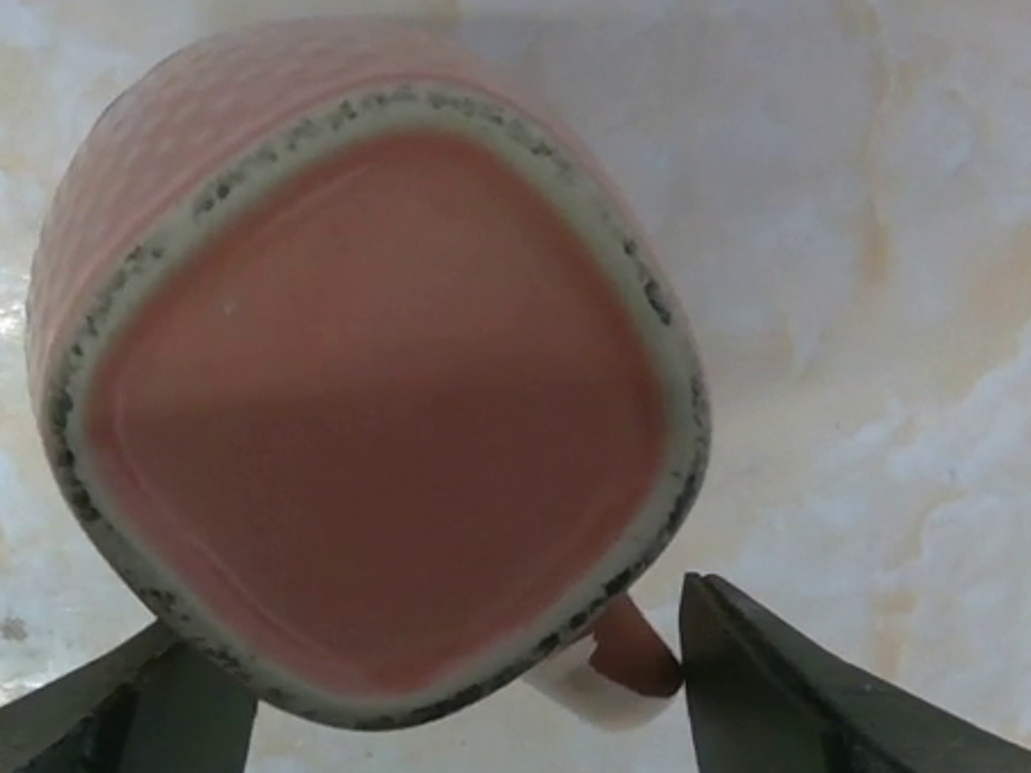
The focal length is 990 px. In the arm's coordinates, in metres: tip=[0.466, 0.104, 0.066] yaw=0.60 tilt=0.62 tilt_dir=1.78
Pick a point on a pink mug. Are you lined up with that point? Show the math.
Pink mug: at (366, 383)
Spot straight below the gripper: (405, 502)
Error right in the picture ≈ -0.024 m
Error up in the picture ≈ 0.045 m
Picture right, in the arm's axes = (cos(yaw), sin(yaw)) = (cos(0.60), sin(0.60)) = (0.825, 0.565)
Picture up, in the arm's axes = (-sin(yaw), cos(yaw)) = (-0.565, 0.825)
Move = error right × picture right + error up × picture up = -0.024 × (0.825, 0.565) + 0.045 × (-0.565, 0.825) = (-0.045, 0.024) m
New position = tip + move = (0.466, 0.104) + (-0.045, 0.024) = (0.421, 0.128) m
Length of the move = √((-0.045)² + 0.024²) = 0.051 m
Lined up (within 0.02 m)? 0.051 ≥ 0.02, so no
